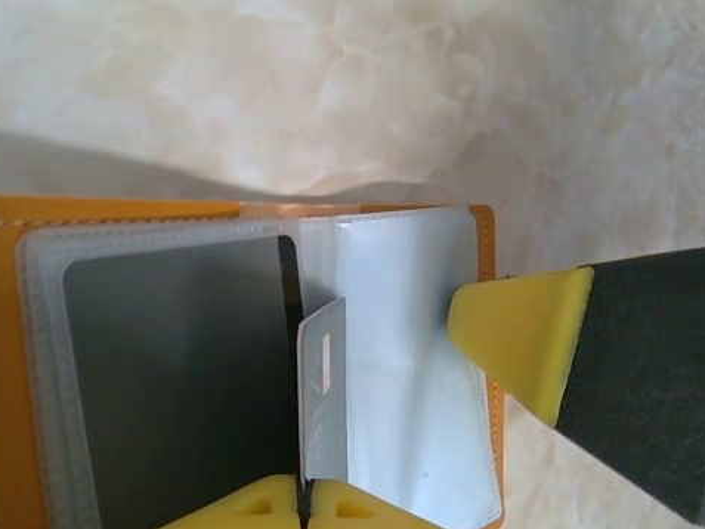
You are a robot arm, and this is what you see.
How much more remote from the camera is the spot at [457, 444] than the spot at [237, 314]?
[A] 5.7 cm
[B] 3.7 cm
[A] 5.7 cm
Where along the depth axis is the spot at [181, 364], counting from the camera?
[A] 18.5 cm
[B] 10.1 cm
[B] 10.1 cm
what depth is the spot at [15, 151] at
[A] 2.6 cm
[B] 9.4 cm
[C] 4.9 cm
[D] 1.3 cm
[B] 9.4 cm
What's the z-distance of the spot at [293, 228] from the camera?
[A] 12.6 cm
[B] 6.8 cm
[A] 12.6 cm
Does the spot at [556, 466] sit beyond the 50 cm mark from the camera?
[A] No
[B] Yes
[A] No
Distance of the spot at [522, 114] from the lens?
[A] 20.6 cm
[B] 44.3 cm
[A] 20.6 cm
